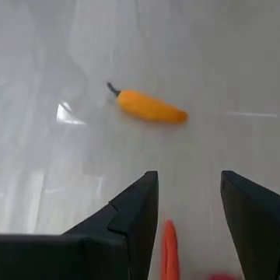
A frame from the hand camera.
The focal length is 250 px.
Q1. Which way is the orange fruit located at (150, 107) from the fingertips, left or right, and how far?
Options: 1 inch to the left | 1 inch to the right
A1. 1 inch to the left

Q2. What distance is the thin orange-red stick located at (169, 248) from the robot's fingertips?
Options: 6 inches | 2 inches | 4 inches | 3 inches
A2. 3 inches

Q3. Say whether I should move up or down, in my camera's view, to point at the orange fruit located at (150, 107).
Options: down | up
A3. up

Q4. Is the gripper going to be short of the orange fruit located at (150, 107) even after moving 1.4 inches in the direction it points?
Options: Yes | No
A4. Yes

